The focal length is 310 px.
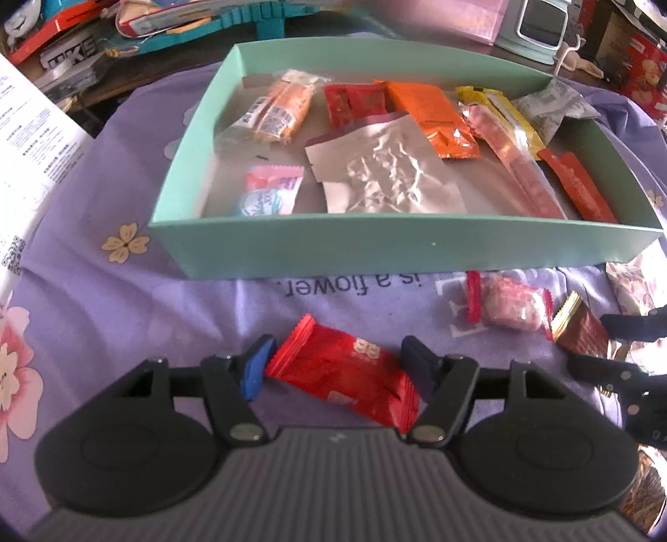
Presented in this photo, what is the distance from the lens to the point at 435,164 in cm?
20.3

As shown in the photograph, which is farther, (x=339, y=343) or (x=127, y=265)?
(x=127, y=265)

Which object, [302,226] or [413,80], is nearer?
[302,226]

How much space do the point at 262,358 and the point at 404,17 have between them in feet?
1.542

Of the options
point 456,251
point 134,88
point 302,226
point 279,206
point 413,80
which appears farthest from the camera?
point 134,88

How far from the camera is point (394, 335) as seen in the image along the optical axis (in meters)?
0.168

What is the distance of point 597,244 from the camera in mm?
164

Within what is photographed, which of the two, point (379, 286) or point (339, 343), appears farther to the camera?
point (379, 286)

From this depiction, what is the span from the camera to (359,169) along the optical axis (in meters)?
0.207

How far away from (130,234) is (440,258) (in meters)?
0.215

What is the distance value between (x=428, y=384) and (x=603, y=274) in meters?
0.214

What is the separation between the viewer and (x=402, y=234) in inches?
5.83

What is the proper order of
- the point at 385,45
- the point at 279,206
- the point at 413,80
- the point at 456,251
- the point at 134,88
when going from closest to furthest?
the point at 456,251
the point at 279,206
the point at 385,45
the point at 413,80
the point at 134,88

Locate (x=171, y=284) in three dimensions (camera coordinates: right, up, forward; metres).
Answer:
(-0.102, -0.010, 0.174)

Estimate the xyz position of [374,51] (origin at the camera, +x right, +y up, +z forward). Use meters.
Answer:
(0.039, 0.221, 0.260)

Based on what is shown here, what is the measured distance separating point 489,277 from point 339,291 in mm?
96

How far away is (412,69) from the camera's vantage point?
0.275 meters

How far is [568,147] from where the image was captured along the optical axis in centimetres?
26.3

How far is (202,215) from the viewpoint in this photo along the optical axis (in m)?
0.201

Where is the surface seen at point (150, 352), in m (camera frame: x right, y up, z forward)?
(-0.109, -0.049, 0.154)

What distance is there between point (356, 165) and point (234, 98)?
15.0cm

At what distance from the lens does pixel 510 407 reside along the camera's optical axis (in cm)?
6.4

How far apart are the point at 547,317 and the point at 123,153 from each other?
1.277 feet
